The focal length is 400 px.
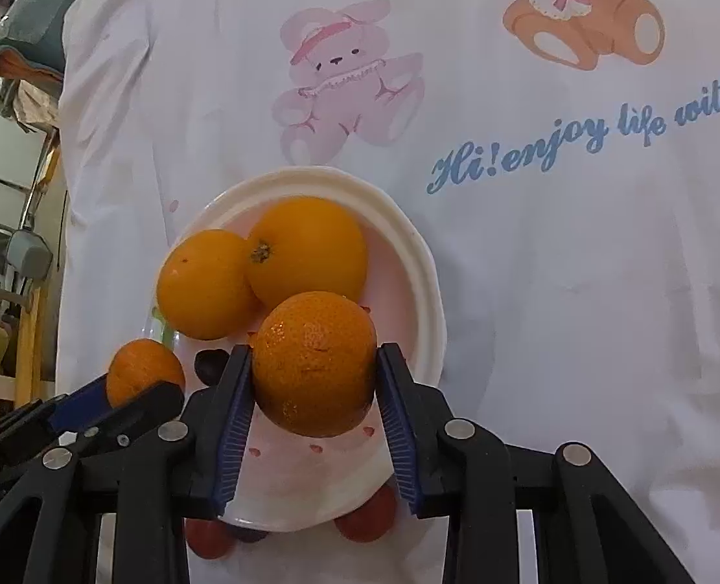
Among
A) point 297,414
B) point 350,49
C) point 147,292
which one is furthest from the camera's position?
point 147,292

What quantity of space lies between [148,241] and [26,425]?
0.17m

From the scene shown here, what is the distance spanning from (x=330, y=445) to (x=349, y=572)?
0.07m

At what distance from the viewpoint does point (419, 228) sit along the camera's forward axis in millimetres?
190

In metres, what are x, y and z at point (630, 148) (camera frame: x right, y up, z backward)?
(0.129, 0.062, -0.147)

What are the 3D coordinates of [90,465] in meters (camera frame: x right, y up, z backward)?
(-0.057, -0.040, -0.066)

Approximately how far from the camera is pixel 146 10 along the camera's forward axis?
1.204 ft

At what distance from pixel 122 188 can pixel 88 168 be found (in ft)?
0.23

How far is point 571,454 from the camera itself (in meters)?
0.07

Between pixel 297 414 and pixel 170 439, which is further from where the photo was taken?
pixel 297 414

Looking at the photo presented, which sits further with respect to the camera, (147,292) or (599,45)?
(147,292)

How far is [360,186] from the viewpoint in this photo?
19.4 centimetres

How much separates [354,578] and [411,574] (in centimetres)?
3.2

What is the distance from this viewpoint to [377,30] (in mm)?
228

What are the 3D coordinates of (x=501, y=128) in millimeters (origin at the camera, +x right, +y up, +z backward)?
(72, 78, -177)

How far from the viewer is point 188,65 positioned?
1.003 ft

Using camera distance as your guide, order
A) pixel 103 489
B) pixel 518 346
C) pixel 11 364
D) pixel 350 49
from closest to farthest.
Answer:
pixel 103 489, pixel 518 346, pixel 350 49, pixel 11 364

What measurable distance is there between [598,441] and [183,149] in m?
0.33

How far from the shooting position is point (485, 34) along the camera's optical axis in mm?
188

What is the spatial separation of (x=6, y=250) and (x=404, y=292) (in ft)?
7.79

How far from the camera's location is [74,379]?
0.859 feet

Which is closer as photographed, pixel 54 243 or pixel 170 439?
pixel 170 439

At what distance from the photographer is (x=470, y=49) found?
19.1 cm
